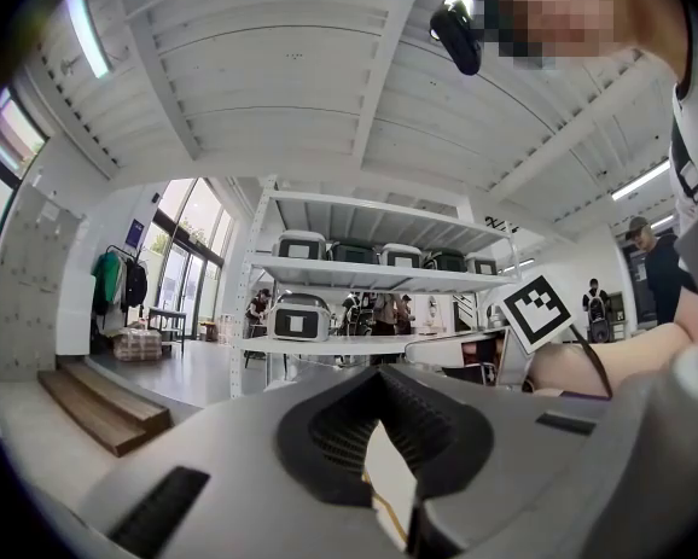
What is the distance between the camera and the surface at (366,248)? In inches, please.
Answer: 44.2 inches
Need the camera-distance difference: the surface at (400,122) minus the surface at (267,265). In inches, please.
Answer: 17.1 inches
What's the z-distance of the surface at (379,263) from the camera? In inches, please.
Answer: 45.4 inches
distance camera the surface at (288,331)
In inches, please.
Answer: 35.2 inches
